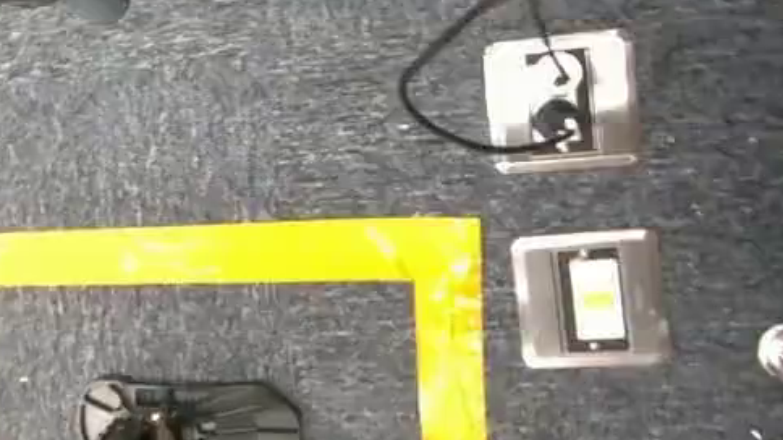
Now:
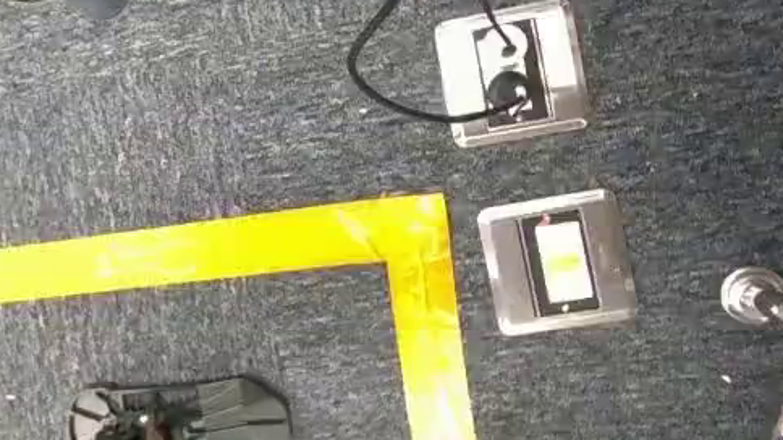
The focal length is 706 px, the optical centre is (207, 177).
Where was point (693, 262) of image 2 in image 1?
[732, 313]
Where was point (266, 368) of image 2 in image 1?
[281, 376]
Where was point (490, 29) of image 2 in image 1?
[544, 55]
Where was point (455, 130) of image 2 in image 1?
[496, 155]
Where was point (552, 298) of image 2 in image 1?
[581, 335]
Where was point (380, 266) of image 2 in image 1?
[407, 285]
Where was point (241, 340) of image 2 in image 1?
[259, 346]
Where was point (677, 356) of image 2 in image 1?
[705, 406]
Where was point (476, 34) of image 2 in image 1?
[528, 59]
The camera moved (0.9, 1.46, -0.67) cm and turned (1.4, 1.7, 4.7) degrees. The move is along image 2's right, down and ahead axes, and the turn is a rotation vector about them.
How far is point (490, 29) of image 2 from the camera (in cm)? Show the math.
In image 1: (544, 55)
Lens distortion: small
Without the rotation = (544, 55) rotated by (-1.4, -1.7, -4.7) degrees = (507, 48)
Parallax in y = 48 − 29 = 19 px
Pixels from centre = 48 − 177 = -129 px
Depth = (focal length × move down − pixels from centre × move ahead) / parallax = (706 × 1.46 − (-129) × (-0.67)) / 19 = (1030.76 − 86.43) / 19 = 944.33 / 19 = 49.7 cm
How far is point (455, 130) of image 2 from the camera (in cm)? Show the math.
In image 1: (496, 155)
Lens distortion: small
Without the rotation = (496, 155) rotated by (-1.4, -1.7, -4.7) degrees = (470, 150)
Parallax in y = 150 − 130 = 20 px
Pixels from centre = 150 − 177 = -27 px
Depth = (focal length × move down − pixels from centre × move ahead) / parallax = (706 × 1.46 − (-27) × (-0.67)) / 20 = (1030.76 − 18.09) / 20 = 1012.67 / 20 = 50.6 cm
